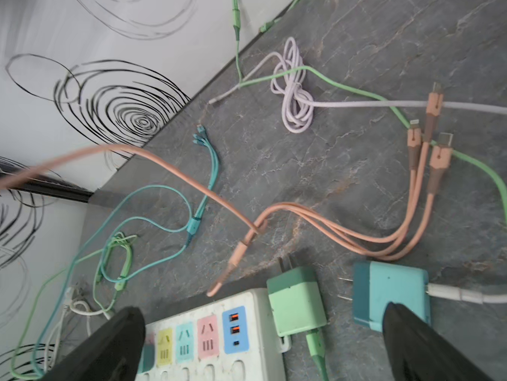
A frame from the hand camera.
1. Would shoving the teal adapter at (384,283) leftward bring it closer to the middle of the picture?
Yes
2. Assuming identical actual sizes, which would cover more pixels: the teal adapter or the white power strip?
The teal adapter
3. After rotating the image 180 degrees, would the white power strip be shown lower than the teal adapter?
No
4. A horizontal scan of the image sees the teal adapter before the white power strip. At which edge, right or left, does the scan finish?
Left
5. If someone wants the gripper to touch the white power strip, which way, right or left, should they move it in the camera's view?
Left
